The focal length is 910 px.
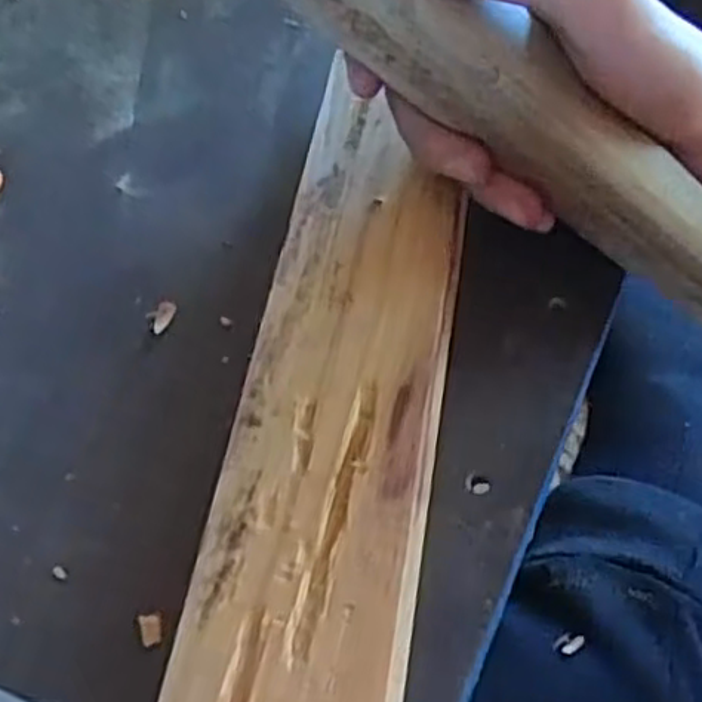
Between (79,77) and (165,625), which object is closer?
(165,625)

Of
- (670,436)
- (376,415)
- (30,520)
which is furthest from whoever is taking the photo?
(670,436)

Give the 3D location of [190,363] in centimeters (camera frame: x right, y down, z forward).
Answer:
(-5.3, 0.4, 33.0)

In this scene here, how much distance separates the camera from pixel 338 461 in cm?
27.0

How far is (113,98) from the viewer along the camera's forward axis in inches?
16.20

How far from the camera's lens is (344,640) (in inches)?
9.60

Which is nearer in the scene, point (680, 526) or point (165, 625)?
point (165, 625)

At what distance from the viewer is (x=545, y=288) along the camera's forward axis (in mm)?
315

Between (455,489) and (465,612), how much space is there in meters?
0.037

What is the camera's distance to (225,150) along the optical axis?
0.380 metres

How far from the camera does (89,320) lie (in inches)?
13.60

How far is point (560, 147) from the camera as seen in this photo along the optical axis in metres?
0.277

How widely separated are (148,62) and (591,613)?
0.304m

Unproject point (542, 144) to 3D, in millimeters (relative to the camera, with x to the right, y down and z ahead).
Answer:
(61, -65, 278)

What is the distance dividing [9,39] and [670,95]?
1.018 ft

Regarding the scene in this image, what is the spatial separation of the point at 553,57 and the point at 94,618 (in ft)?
0.714

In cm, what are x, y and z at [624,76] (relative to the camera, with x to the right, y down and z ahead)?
(8.6, -8.6, 27.3)

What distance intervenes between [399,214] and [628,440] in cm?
20.1

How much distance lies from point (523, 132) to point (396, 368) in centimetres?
8.4

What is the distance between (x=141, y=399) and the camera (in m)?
0.324

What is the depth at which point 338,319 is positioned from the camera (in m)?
0.297

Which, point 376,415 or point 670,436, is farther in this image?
point 670,436

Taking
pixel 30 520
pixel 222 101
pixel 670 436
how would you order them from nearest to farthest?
1. pixel 30 520
2. pixel 222 101
3. pixel 670 436
